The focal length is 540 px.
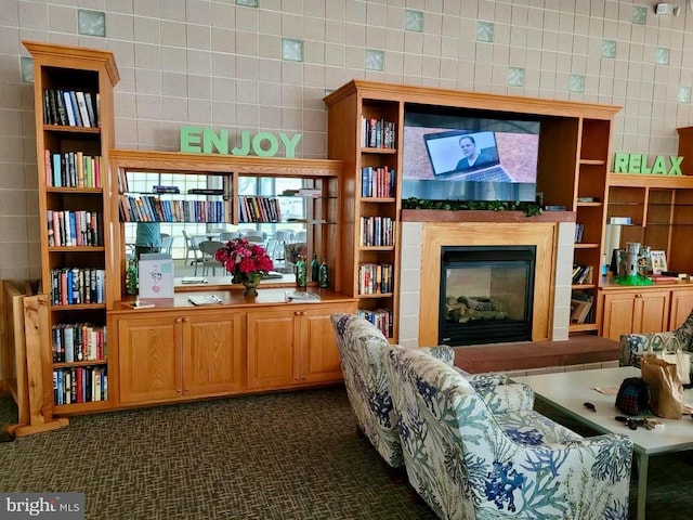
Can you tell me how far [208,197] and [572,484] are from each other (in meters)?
3.20

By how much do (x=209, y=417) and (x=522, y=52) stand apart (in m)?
4.29

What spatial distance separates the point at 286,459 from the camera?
123 inches

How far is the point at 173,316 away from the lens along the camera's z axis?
12.4ft

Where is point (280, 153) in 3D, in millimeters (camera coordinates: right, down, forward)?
(-547, -890, 4504)

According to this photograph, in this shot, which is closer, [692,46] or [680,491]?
[680,491]

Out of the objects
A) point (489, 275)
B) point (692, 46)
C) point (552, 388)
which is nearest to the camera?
point (552, 388)

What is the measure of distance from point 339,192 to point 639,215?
10.9 feet

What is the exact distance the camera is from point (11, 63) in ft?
12.5

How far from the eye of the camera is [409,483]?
2.78 meters

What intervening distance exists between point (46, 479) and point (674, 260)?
6.19 meters

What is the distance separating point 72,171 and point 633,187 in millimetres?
5270

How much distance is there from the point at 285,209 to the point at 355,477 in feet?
7.49

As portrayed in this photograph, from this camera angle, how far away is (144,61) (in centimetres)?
411

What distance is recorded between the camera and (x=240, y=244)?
4.22 meters

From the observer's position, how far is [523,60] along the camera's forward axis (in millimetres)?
5180

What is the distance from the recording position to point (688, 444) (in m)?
2.42

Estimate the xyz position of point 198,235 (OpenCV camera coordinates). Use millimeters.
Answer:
(-1190, -196, 4344)

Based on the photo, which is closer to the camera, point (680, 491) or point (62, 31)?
point (680, 491)

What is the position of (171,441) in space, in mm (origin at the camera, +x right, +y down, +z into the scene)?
(-1080, 1121, 3334)

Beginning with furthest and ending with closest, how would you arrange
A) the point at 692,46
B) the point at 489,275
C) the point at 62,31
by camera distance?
1. the point at 692,46
2. the point at 489,275
3. the point at 62,31

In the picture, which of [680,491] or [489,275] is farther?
[489,275]

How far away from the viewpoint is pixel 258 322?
397 cm
